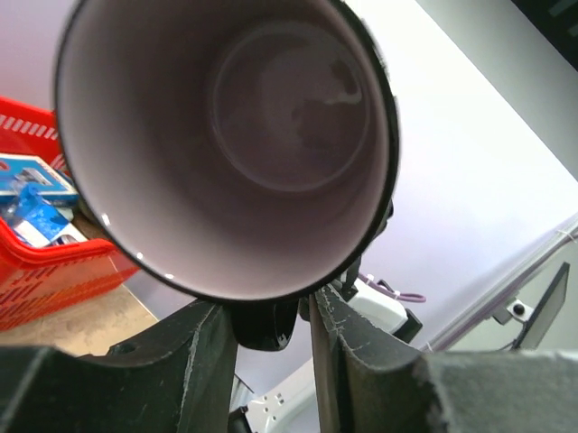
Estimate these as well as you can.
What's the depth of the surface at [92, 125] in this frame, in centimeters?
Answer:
Roughly 9.9 centimeters
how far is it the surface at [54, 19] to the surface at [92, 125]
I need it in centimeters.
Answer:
Roughly 76.0 centimeters
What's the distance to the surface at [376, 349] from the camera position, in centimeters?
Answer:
Roughly 7.0 centimeters
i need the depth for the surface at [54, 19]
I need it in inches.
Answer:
Roughly 25.6 inches
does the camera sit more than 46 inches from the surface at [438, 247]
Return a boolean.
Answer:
False
